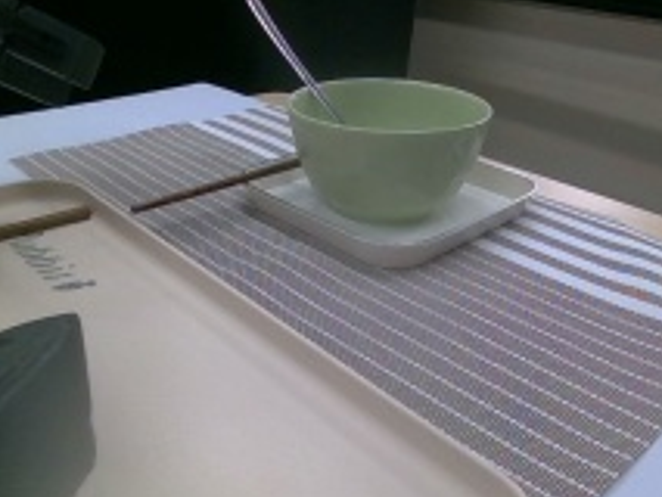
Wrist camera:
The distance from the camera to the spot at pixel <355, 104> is 0.45 m.
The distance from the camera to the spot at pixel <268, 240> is 0.39 m.
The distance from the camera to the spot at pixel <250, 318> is 0.30 m.
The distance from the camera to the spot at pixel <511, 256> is 0.38 m.
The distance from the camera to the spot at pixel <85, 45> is 0.35 m.
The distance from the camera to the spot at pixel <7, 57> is 0.34 m.
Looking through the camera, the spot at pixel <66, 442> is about 0.08 m away.
